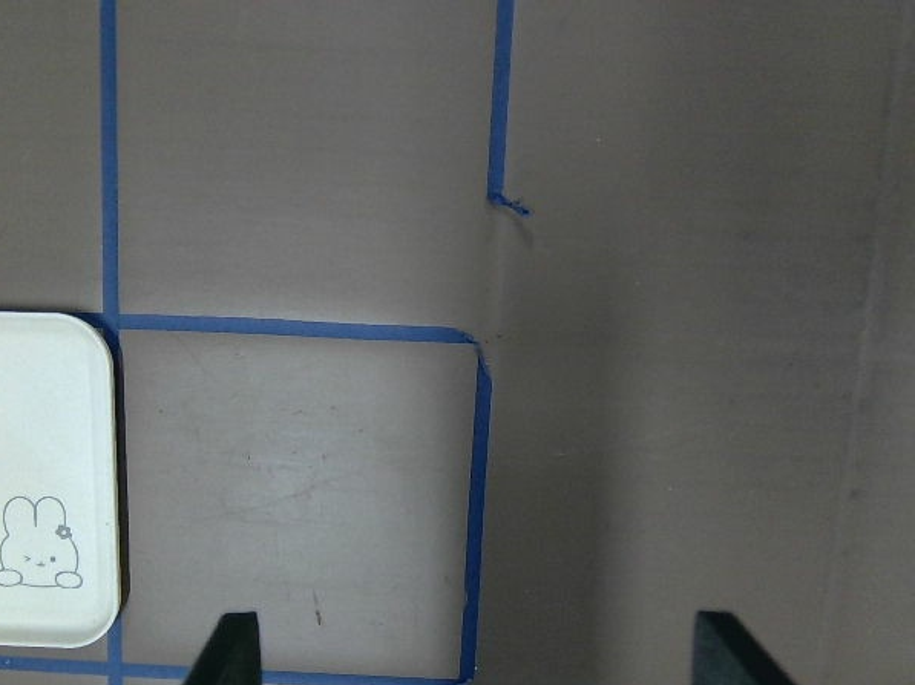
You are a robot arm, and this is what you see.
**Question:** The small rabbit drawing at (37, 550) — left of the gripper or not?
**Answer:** Yep.

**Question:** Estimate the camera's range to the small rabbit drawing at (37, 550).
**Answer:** Around 0.474 metres.

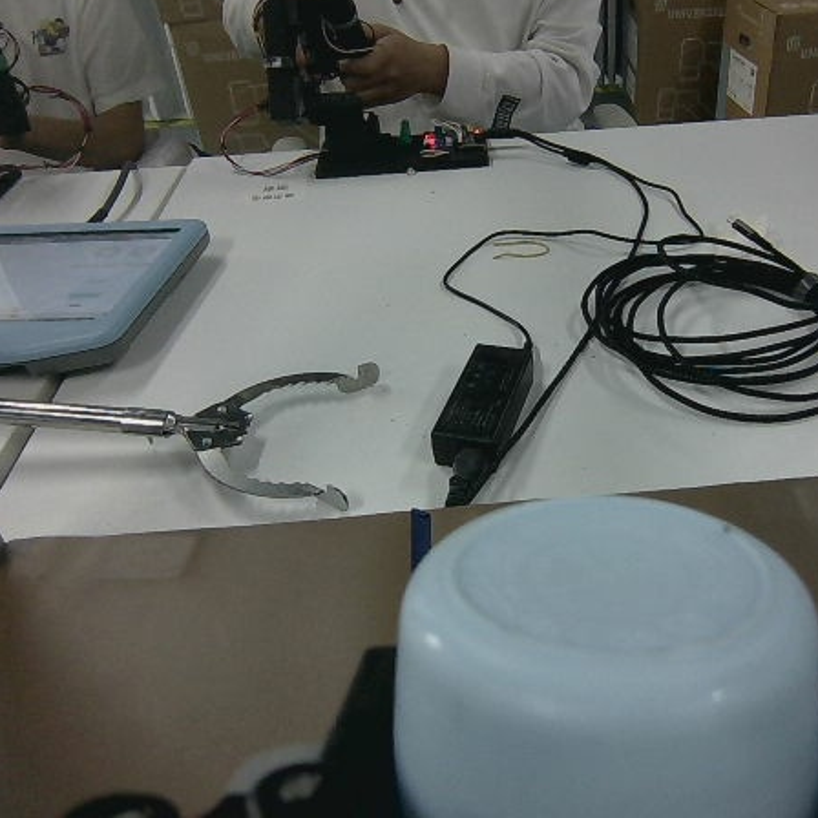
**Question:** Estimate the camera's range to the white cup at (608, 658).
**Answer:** Around 0.101 metres.

